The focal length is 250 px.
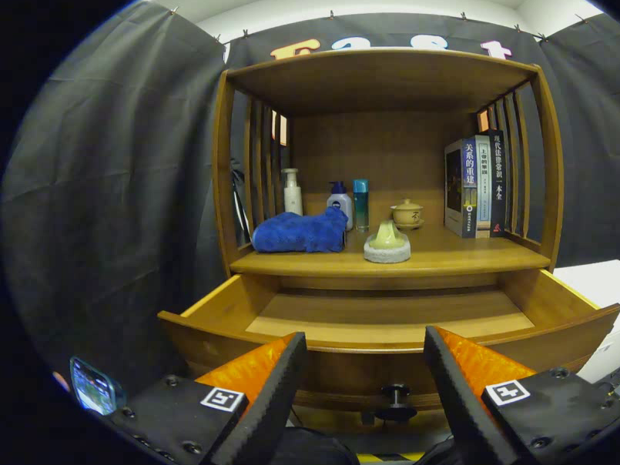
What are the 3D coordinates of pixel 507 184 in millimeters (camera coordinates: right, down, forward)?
(407, -121, 400)

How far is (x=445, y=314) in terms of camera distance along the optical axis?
0.38 metres

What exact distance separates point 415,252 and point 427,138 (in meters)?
0.42

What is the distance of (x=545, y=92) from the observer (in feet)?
0.66

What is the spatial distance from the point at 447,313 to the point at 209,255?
3.389ft

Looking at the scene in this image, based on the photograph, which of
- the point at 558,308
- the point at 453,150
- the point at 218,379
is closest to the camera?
the point at 218,379

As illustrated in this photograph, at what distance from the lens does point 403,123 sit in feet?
1.98

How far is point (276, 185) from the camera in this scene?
62.0cm

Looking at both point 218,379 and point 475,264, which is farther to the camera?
point 475,264

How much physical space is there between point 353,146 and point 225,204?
0.42 m

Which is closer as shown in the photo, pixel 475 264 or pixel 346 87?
pixel 475 264

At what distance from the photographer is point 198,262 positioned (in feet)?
3.45

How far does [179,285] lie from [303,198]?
2.144 ft

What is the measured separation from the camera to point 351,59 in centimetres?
32.1

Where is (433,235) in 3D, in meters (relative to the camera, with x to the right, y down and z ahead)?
(0.273, 0.009, 0.515)

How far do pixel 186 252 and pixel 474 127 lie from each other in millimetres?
1163

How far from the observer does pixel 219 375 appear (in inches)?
3.70

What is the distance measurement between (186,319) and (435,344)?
249mm

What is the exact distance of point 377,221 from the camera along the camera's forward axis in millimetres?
689

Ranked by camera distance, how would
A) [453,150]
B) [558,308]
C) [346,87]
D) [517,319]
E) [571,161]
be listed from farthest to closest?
1. [571,161]
2. [453,150]
3. [346,87]
4. [517,319]
5. [558,308]

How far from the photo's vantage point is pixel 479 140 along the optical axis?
407 millimetres

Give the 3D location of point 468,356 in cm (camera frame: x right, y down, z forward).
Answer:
(7.2, 7.0, 8.9)

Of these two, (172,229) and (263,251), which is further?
(172,229)
